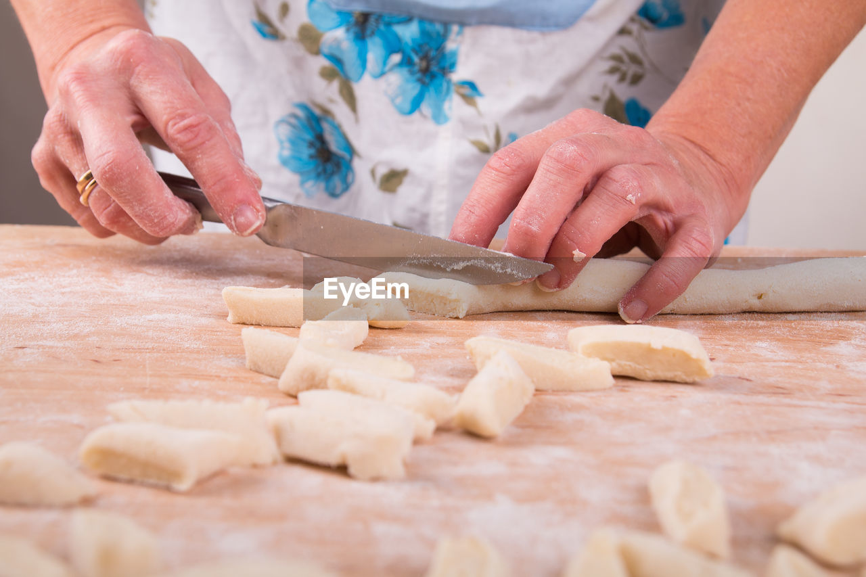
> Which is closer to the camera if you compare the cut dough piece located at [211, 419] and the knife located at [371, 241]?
cut dough piece
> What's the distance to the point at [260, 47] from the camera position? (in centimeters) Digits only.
59.8
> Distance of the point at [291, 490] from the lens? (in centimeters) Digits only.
29.0
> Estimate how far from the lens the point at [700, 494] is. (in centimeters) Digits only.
27.7
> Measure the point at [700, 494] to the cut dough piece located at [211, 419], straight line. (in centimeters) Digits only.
15.5
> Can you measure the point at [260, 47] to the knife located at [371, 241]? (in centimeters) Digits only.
21.2
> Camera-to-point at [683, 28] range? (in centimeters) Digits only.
59.4
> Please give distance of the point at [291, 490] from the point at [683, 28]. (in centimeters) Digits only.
43.4
